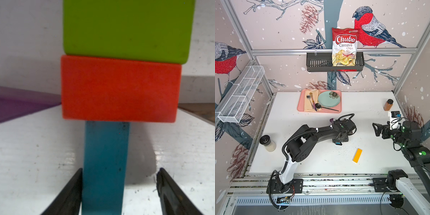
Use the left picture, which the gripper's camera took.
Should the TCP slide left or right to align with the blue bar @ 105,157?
Hmm, left.
